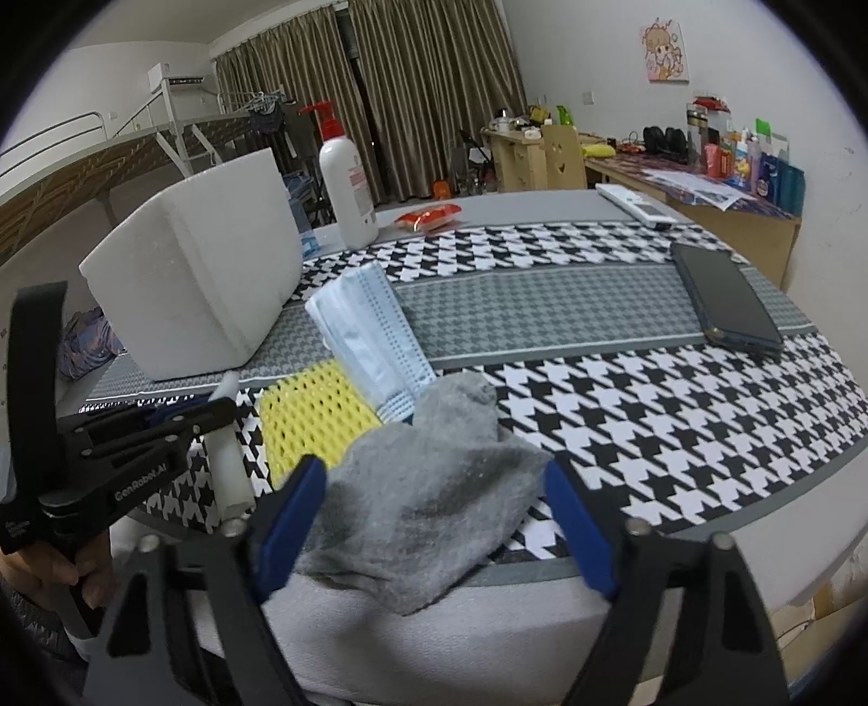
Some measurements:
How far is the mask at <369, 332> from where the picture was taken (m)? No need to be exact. Maybe 0.17 m.
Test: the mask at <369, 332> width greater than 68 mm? No.
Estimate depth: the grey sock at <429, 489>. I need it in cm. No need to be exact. 11 cm, roughly.
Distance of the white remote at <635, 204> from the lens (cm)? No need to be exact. Around 34 cm.
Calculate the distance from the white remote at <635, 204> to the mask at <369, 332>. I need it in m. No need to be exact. Roughly 0.40 m in a straight line.
